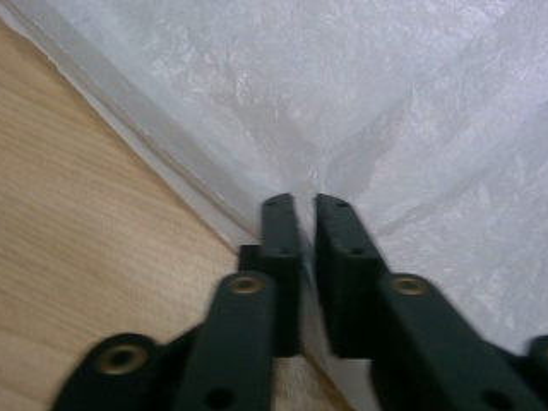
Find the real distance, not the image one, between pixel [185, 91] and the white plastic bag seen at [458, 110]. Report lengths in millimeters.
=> ~98 millimeters
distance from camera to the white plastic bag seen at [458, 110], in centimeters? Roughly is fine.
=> Depth: 13 centimeters.
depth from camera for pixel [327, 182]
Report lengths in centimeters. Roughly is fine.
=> Close to 11 centimeters.
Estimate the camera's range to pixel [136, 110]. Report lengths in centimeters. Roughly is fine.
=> Close to 13 centimeters.
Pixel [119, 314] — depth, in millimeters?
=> 103 millimeters or so.
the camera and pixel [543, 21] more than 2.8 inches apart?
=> yep
